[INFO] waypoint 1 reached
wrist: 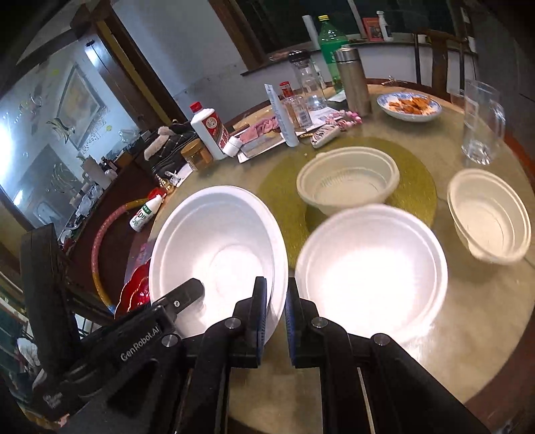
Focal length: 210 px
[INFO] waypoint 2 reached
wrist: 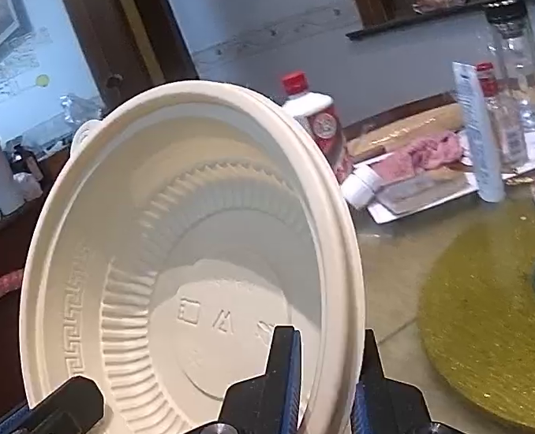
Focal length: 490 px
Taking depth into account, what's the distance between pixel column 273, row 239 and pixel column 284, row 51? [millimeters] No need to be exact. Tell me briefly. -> They're about 1879 mm apart.
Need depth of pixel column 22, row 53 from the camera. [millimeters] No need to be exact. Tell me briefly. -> Around 1436 mm.
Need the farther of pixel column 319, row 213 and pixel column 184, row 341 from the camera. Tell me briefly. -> Pixel column 184, row 341 sits farther back.
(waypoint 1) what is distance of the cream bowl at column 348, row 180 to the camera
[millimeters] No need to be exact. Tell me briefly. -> 320 mm from the camera.
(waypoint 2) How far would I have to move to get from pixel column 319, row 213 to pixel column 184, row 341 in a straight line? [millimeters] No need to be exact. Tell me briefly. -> About 100 mm, straight-line.
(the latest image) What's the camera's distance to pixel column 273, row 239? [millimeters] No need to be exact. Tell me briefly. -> 160 mm.
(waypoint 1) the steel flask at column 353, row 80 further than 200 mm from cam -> yep
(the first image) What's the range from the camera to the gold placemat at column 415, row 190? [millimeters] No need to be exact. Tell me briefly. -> It's 270 mm away.
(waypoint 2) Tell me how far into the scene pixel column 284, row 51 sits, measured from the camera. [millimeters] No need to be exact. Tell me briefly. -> 1910 mm from the camera.
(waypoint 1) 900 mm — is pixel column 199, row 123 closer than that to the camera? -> yep
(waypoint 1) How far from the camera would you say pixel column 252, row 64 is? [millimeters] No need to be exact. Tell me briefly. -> Somewhere near 1223 mm.
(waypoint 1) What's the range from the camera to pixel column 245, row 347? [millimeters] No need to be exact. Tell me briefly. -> It's about 69 mm away.
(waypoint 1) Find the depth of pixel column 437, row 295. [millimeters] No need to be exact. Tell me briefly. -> The depth is 129 mm.
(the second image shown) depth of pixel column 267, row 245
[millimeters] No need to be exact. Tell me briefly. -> 163 mm from the camera.
